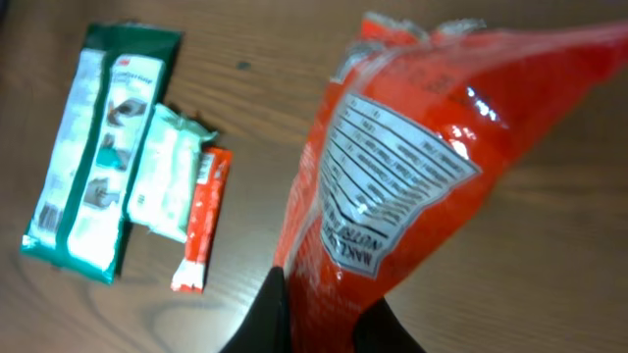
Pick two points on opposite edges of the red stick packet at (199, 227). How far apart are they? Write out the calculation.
Physical size: about 15.7 cm
Edges: (186, 291), (217, 148)
Size in pixels = sqrt((217 - 186)^2 + (291 - 148)^2) = 146 px
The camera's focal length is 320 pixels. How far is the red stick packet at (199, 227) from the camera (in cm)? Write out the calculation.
Depth = focal length * physical size / size in pixels = 320 * 15.7 / 146 = 34.4 cm
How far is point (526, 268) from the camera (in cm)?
27.2
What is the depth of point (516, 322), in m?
0.27
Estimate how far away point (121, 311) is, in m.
0.36
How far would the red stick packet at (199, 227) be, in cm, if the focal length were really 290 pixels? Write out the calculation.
Depth = focal length * physical size / size in pixels = 290 * 15.7 / 146 = 31.2 cm
